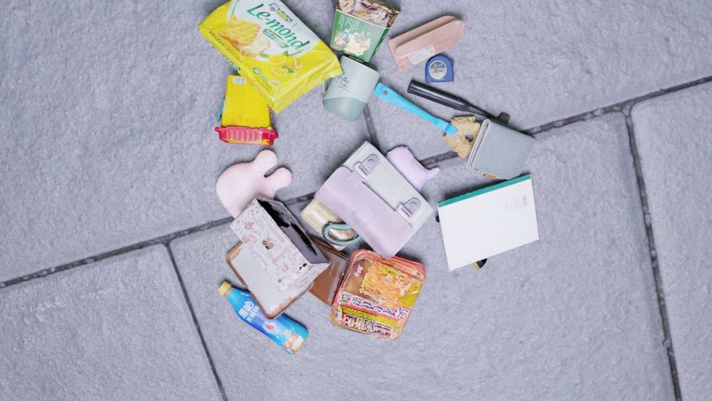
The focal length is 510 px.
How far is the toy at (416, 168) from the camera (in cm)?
104.4
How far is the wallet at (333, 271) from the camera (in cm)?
107.8
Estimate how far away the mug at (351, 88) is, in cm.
100.0
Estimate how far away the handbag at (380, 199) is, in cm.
100.9
